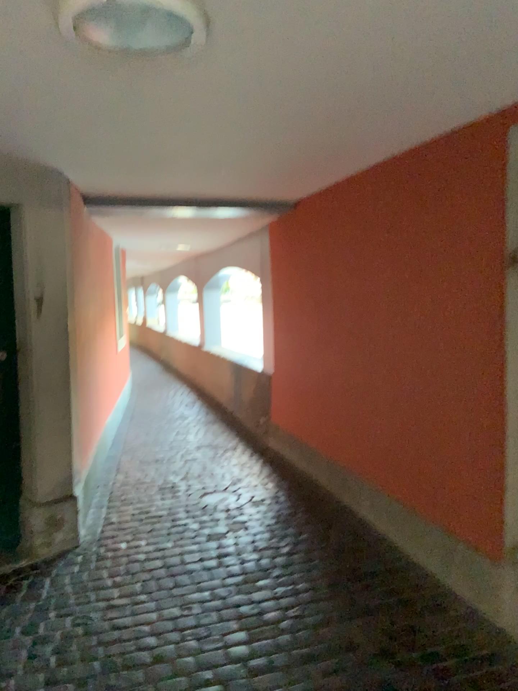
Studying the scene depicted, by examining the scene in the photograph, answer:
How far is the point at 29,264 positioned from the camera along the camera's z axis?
3062mm

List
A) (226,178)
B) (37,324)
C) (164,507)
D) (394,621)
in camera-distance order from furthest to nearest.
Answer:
(164,507) > (226,178) > (37,324) > (394,621)

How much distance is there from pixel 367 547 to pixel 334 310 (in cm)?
150

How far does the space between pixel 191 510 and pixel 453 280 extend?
7.07 feet

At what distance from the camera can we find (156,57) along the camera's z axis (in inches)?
65.7

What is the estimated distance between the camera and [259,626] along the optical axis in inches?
95.7

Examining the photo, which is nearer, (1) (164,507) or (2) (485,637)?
(2) (485,637)

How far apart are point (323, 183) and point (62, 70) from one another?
2.15 meters

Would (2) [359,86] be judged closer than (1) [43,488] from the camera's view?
Yes

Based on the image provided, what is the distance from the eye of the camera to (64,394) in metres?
3.12

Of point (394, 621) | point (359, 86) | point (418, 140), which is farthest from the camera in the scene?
point (418, 140)

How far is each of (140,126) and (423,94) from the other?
1.09 metres

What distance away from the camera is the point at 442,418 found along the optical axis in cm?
275

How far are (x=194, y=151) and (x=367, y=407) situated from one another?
69.9 inches

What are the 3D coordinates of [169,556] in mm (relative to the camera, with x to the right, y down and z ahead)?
(-468, 1160, 3064)

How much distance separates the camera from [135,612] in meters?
2.56

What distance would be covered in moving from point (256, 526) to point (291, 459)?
1284mm

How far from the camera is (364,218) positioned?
3385mm

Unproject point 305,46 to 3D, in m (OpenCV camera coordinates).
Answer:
(0.13, -0.82, 1.61)

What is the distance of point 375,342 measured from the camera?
3.33 meters

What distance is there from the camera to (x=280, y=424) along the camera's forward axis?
498 cm

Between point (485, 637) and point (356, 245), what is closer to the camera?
point (485, 637)

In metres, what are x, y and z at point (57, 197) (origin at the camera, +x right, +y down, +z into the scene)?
(-1.06, -0.74, 3.04)
